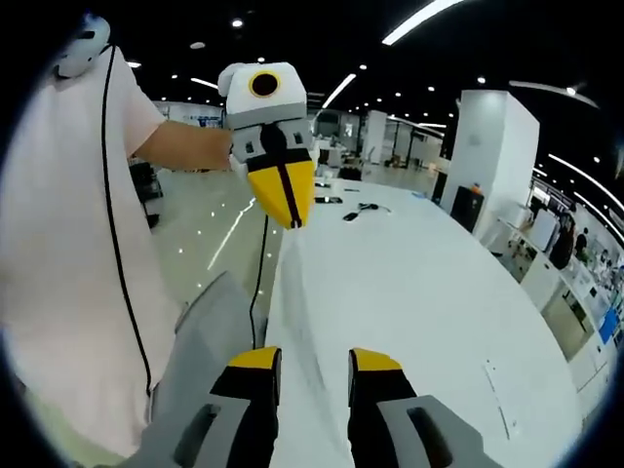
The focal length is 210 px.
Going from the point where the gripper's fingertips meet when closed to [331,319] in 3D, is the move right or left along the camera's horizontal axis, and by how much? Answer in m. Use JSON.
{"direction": "right", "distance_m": 0.038}

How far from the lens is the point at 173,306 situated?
10.47 inches

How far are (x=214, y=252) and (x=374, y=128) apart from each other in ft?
19.734

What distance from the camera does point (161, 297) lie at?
8.81 inches

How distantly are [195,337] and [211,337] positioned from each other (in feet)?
0.113

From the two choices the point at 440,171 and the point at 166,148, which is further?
the point at 440,171

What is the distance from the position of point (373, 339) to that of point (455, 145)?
3559 mm

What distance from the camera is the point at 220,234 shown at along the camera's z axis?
248.1 centimetres

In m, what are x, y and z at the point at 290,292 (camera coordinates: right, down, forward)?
(-0.062, 0.115, 0.560)

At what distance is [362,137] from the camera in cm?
583.5

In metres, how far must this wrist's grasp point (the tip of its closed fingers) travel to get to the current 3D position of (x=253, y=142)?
0.169

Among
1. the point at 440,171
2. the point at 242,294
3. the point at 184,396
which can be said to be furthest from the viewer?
the point at 440,171

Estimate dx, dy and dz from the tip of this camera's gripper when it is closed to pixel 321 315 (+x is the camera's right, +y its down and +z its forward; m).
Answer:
(0.011, 0.107, 0.377)

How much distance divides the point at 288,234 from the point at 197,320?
569 mm

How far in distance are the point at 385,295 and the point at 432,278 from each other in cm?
24.0

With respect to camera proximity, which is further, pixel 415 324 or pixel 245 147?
pixel 415 324

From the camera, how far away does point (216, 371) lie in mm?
278

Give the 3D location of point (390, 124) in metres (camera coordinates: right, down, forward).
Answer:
(2.520, -4.116, 5.395)

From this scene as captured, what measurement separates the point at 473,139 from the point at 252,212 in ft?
12.034

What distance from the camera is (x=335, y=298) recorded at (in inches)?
21.94

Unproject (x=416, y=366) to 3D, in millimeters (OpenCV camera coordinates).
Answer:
(244, 269, 384)

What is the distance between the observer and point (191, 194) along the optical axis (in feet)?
11.910

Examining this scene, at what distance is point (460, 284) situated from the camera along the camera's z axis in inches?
25.39

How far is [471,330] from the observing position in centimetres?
46.1

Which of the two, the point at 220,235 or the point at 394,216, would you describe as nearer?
the point at 394,216

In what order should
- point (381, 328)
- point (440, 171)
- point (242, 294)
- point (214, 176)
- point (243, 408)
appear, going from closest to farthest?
point (243, 408) → point (242, 294) → point (381, 328) → point (440, 171) → point (214, 176)

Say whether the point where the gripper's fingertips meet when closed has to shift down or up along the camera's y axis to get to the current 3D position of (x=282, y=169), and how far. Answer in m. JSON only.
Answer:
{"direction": "up", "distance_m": 0.114}
